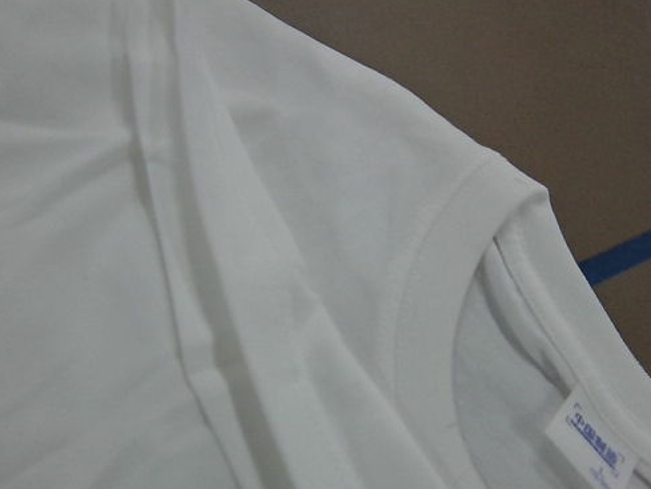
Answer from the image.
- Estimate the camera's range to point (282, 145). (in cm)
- 22.2 centimetres
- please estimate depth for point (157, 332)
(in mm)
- 189 millimetres
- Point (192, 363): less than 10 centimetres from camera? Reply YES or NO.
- NO
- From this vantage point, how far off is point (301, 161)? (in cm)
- 22.1 centimetres
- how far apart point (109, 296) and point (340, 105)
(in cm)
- 10.7 centimetres
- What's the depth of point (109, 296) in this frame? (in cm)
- 19.0 centimetres
